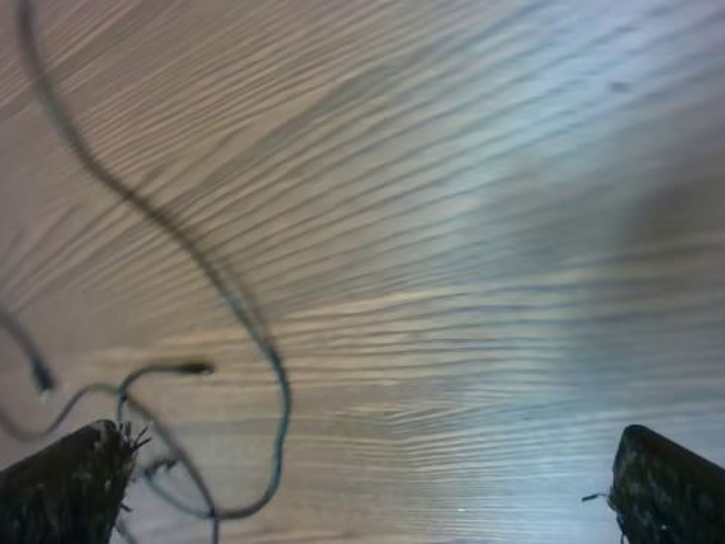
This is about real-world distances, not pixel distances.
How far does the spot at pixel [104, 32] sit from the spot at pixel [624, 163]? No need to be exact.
33cm
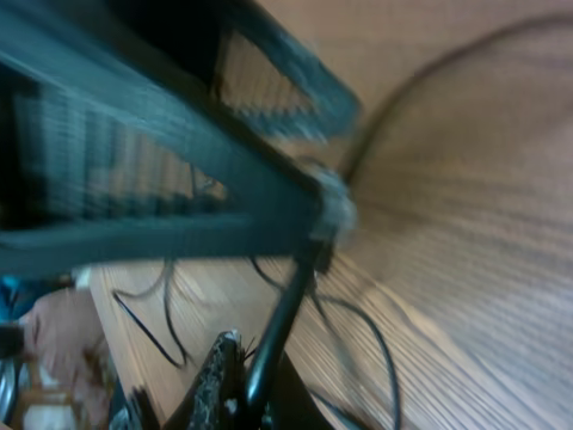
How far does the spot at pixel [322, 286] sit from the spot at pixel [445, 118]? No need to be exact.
19cm
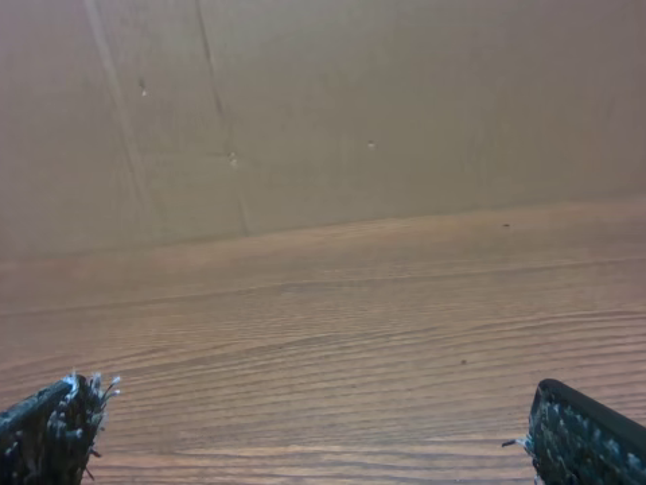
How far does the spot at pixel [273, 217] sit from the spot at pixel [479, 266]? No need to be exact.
30cm
